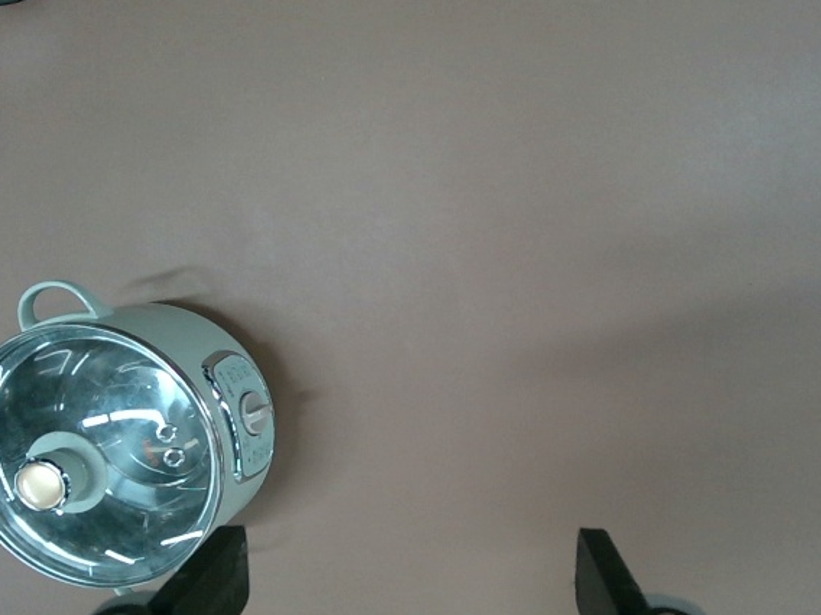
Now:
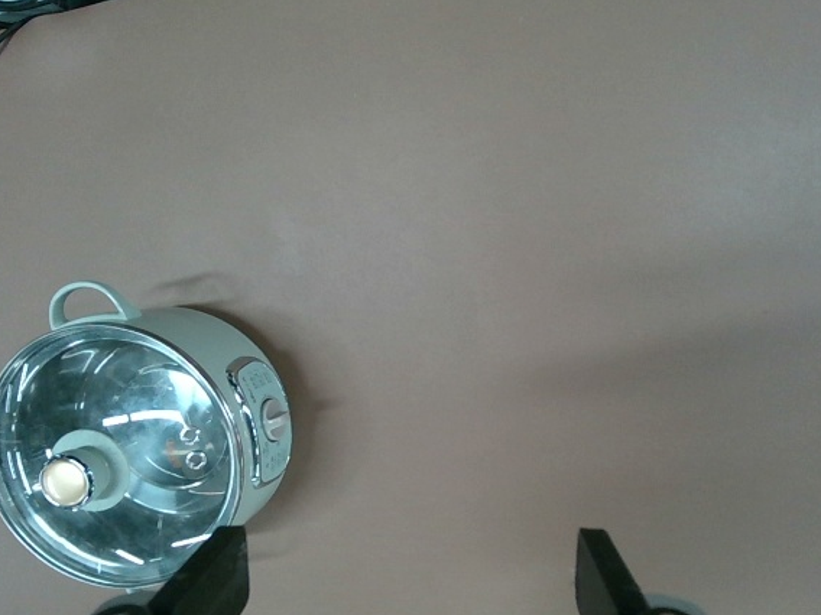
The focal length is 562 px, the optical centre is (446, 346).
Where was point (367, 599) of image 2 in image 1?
[360, 589]
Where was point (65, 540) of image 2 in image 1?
[48, 542]
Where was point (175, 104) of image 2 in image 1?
[139, 95]
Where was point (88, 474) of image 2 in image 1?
[64, 476]
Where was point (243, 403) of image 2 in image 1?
[221, 398]
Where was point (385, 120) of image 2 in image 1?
[354, 103]
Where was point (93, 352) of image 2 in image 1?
[68, 353]
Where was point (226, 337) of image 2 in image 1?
[202, 331]
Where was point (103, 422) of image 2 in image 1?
[83, 423]
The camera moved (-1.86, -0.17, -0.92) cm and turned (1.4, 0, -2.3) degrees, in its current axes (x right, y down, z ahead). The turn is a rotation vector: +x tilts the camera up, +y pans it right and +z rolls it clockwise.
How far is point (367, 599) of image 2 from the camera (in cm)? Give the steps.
Match in image 1: (360, 589)
Lens distortion: small
Corrected for the turn = (360, 589) rotated by (-1.4, 0, 2.3) degrees = (349, 602)
Disparity in x = 349 - 367 = -18 px
Pixels from centre = 349 - 446 = -97 px
Depth = (focal length * move right - pixels from centre * move ahead) / disparity = (562 * (-1.86) - (-97) * (-0.92)) / (-18) = (-1045.32 - 89.24) / (-18) = -1134.56 / (-18) = 63.0 cm
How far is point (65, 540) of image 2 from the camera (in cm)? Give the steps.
Match in image 1: (48, 542)
Lens distortion: small
Corrected for the turn = (48, 542) rotated by (-1.4, 0, 2.3) degrees = (37, 541)
Disparity in x = 37 - 65 = -28 px
Pixels from centre = 37 - 446 = -409 px
Depth = (focal length * move right - pixels from centre * move ahead) / disparity = (562 * (-1.86) - (-409) * (-0.92)) / (-28) = (-1045.32 - 376.28) / (-28) = -1421.6 / (-28) = 50.8 cm
